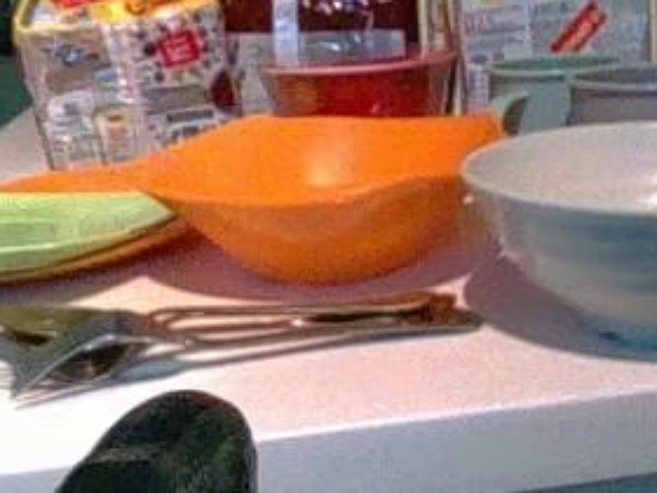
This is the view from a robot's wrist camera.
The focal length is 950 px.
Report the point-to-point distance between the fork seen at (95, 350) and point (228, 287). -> roughly 0.101m
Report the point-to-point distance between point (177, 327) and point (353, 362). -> roughly 0.082m
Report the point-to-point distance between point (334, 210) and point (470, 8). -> roughly 0.283m
